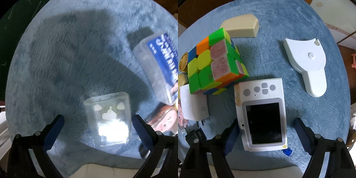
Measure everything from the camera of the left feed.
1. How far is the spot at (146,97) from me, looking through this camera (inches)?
3.5
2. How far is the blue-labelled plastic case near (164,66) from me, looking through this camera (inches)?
2.2
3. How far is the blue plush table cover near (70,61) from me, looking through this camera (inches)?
3.7
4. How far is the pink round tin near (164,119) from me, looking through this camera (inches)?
3.0
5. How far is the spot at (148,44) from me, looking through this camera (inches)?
2.4
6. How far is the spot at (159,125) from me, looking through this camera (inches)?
3.1
